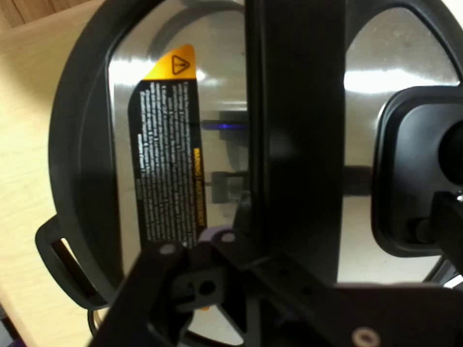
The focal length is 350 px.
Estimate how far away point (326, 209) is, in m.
0.137
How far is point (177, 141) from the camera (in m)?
0.169
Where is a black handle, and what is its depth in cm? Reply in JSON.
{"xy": [74, 282], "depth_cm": 25.1}
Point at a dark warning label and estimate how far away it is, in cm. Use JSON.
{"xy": [164, 104], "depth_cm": 16.6}
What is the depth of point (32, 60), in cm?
42.8
